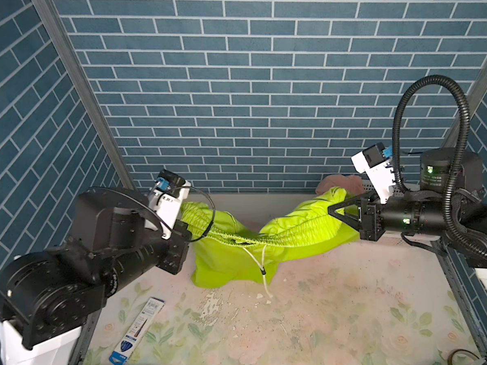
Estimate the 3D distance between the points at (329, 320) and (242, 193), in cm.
64.9
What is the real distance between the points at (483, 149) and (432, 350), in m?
0.623
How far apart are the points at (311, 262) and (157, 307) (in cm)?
52.0
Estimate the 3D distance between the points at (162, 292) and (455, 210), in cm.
85.7
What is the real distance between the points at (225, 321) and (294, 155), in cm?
63.5
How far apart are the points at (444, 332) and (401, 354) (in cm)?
15.5
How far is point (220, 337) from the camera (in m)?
0.875
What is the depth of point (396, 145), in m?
0.442
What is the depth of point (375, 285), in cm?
98.1
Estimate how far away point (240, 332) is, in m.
0.883
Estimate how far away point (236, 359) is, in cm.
83.1
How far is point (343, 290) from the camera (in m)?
0.973
